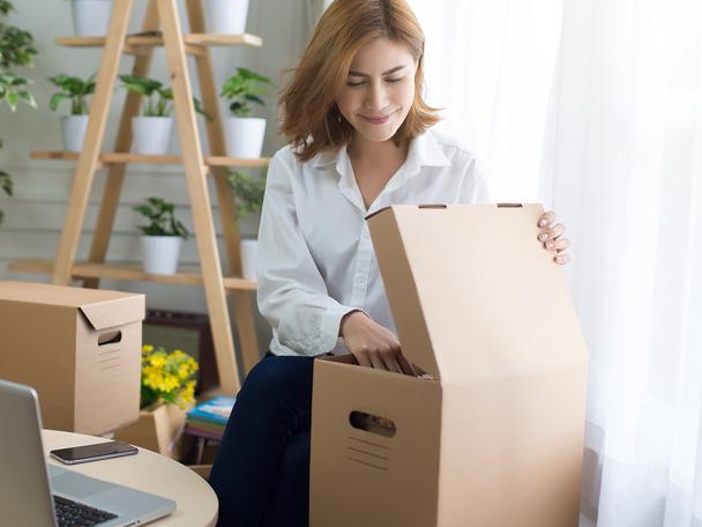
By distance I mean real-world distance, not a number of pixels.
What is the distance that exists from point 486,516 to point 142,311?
3.31ft

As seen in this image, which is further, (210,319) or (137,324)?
(210,319)

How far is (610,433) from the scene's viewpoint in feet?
4.82

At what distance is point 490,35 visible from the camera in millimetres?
1945

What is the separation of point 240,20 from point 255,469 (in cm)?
172

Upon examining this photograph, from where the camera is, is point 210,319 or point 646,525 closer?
point 646,525

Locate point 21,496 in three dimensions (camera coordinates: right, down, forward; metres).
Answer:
(-0.37, 0.26, 1.09)

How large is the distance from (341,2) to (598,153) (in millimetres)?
566

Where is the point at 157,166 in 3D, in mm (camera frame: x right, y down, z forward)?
(-667, -332, 3339)

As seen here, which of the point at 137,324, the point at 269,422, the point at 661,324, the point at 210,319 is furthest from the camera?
the point at 210,319

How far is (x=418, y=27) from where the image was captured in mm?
1814

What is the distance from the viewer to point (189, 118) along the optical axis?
9.26 feet

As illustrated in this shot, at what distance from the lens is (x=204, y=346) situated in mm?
3124

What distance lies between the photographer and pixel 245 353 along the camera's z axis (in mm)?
3154

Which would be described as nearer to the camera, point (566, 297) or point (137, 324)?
point (566, 297)

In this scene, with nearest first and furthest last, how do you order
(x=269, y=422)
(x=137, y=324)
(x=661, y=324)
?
1. (x=661, y=324)
2. (x=269, y=422)
3. (x=137, y=324)

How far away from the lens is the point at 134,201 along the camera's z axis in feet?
11.0

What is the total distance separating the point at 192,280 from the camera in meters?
2.92

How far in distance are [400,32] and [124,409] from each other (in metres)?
1.00

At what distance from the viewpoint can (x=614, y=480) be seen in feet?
4.76

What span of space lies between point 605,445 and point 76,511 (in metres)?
0.76

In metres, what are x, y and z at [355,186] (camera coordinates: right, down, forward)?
(0.01, -0.15, 1.88)

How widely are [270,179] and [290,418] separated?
499mm
